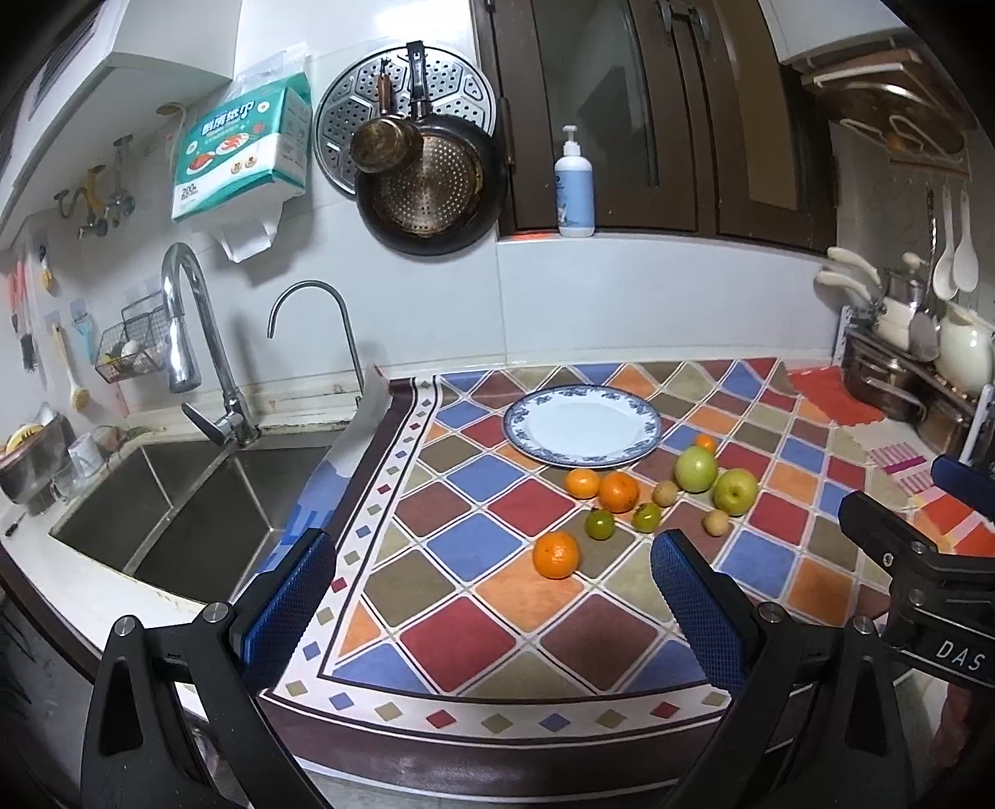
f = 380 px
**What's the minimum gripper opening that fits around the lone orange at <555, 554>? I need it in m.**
About 0.040 m across.

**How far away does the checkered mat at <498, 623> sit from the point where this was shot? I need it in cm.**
27.1 cm, roughly.

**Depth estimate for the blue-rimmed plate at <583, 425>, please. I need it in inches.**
Close to 20.5 in.

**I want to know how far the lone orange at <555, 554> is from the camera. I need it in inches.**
It's about 11.6 in away.

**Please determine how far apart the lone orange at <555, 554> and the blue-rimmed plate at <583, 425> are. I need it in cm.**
roughly 25.8 cm

